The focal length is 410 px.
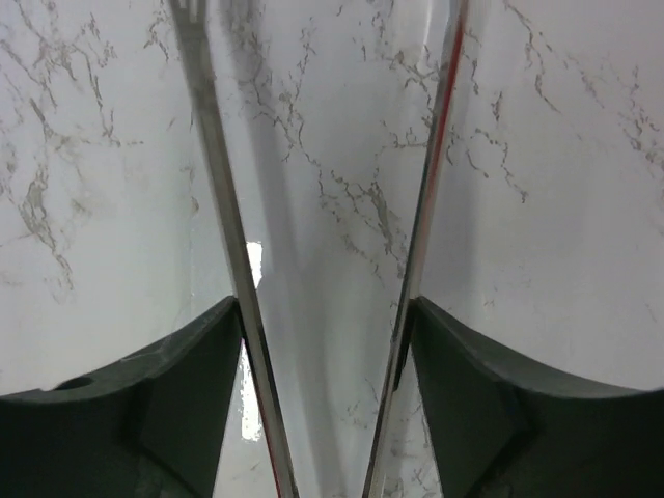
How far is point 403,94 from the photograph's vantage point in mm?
150

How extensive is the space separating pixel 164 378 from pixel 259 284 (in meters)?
0.085

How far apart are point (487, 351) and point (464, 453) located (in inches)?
0.94

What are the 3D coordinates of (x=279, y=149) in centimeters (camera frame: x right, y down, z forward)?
(-2.0, -3.9, 15.8)

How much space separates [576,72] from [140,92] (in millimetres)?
165

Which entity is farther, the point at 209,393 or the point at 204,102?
the point at 204,102

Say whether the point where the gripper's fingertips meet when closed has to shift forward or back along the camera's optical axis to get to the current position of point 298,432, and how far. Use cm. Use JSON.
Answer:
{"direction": "forward", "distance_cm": 1.9}

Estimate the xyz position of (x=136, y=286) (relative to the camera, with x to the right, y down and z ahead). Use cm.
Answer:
(-8.2, 1.6, 17.2)

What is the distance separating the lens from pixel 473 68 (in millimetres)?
146

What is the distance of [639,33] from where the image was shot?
0.138m

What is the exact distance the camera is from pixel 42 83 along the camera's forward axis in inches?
6.61

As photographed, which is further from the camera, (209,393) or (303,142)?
(303,142)

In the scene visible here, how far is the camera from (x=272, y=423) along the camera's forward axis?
0.168m

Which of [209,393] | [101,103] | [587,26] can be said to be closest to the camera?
[209,393]

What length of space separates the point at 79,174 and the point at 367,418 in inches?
6.20

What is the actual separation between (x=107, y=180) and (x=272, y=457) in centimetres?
13.6

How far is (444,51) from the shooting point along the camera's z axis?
147 mm

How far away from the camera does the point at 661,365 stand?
14.8 cm

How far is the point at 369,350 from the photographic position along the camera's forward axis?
0.161 metres

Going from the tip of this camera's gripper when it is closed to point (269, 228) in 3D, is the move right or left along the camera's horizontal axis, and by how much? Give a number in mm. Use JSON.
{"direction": "left", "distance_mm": 22}

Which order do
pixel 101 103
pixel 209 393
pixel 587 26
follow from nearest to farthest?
pixel 209 393
pixel 587 26
pixel 101 103

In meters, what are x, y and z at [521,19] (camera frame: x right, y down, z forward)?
(0.068, -0.082, 0.142)

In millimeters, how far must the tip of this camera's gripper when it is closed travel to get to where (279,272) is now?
26

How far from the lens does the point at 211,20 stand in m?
0.156

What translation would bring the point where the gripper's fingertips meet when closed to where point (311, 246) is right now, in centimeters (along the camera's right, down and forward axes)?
(-0.5, -2.2, 1.1)

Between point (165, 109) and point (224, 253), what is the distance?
6.3 centimetres
